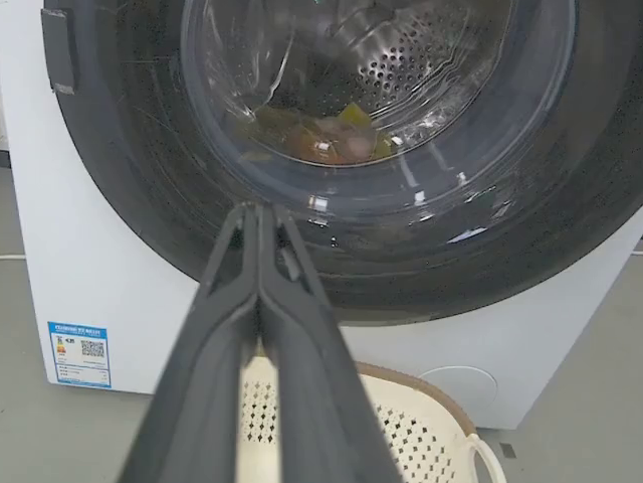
In camera coordinates, the spot at x=230, y=190 has a depth of 44 centimetres.
From where the picture was taken, the spot at x=371, y=115 is about 46 centimetres away.
Relative to the camera, the spot at x=632, y=186 sits at a depth of 41 centimetres.
Measured in 3D, the distance from the spot at x=365, y=79 to the spot at x=286, y=61 is 7 centimetres.
The segment joining the spot at x=230, y=190 and the spot at x=632, y=186 has a length of 33 centimetres.
Of the pair the spot at x=429, y=390 and the spot at x=286, y=61, the one farther out is the spot at x=429, y=390.
From the lens, the spot at x=365, y=79 is about 44 centimetres away.
